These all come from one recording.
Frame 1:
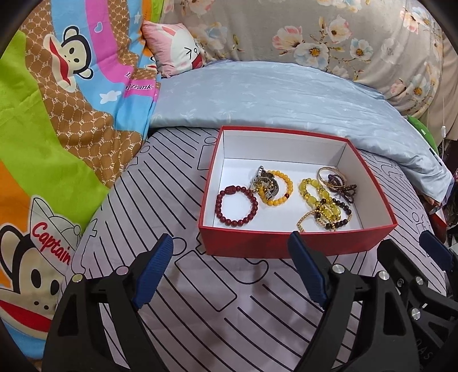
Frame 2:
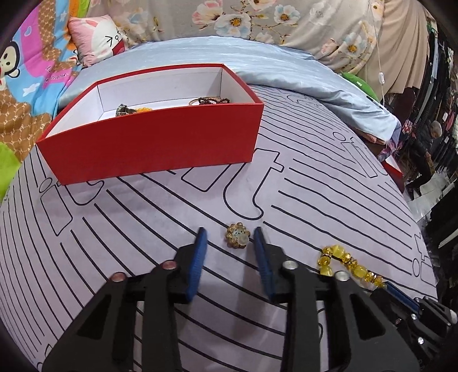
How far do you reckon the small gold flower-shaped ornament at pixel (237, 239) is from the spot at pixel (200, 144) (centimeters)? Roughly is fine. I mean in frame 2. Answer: Roughly 9cm in a straight line.
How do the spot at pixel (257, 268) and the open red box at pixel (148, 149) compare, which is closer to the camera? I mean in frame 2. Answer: Going with the spot at pixel (257, 268).
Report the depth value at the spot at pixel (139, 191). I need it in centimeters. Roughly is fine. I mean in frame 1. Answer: It's roughly 25cm from the lens.
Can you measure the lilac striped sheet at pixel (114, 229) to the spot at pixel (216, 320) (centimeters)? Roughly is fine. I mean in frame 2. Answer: 10cm
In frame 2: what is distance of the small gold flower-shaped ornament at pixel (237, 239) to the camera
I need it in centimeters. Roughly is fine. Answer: 12cm or so.
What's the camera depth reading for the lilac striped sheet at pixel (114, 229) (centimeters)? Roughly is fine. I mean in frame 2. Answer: Depth: 12cm.
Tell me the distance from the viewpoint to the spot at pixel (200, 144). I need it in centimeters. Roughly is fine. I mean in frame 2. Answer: Roughly 15cm.
